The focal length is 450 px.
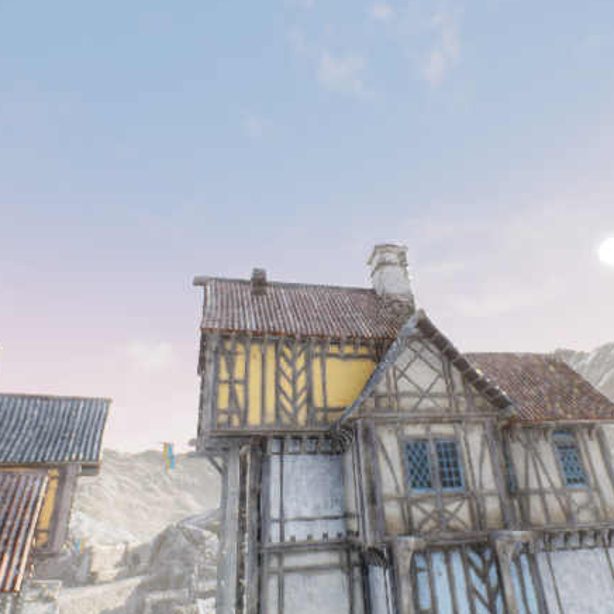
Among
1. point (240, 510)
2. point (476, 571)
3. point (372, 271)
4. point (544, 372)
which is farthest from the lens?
point (372, 271)

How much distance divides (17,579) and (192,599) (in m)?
34.8

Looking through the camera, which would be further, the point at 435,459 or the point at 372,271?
the point at 372,271

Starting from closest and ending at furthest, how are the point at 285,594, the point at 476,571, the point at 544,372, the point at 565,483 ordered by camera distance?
1. the point at 476,571
2. the point at 285,594
3. the point at 565,483
4. the point at 544,372

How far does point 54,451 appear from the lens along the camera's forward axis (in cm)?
1838

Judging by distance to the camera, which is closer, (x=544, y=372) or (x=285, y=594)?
(x=285, y=594)

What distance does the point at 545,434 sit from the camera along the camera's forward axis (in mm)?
14365

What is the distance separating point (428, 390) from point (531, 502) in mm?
4572

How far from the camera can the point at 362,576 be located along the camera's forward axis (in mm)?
13141

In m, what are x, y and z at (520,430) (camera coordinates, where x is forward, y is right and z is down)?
(14.40, 6.83, 3.97)

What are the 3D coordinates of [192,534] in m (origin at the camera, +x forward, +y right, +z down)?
(53.04, -12.94, 26.02)

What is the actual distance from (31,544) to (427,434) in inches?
535

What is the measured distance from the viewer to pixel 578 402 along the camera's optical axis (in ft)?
50.0

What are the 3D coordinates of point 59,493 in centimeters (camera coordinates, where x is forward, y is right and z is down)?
(1789, -942, 718)

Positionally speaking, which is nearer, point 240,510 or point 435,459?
point 435,459

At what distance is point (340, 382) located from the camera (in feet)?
48.4

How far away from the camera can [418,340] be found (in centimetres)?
1386

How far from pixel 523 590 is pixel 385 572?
4.49 meters

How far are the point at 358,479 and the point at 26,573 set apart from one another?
479 inches

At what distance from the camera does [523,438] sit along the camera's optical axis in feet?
46.9

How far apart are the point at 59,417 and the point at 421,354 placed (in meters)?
15.8

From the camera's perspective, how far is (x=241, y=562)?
15.2m

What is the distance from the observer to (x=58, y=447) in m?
18.7
